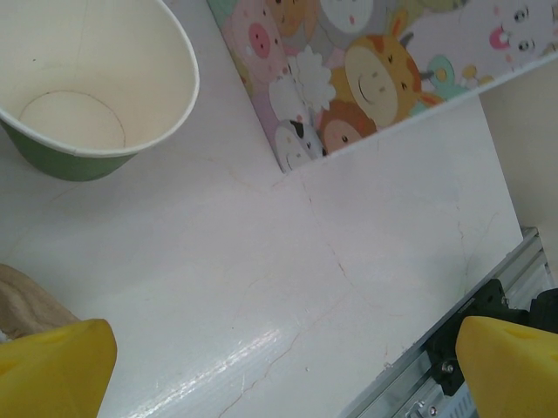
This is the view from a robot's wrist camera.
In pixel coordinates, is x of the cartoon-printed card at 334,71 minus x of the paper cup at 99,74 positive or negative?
positive

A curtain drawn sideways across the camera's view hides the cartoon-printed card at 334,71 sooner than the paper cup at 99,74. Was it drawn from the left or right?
right

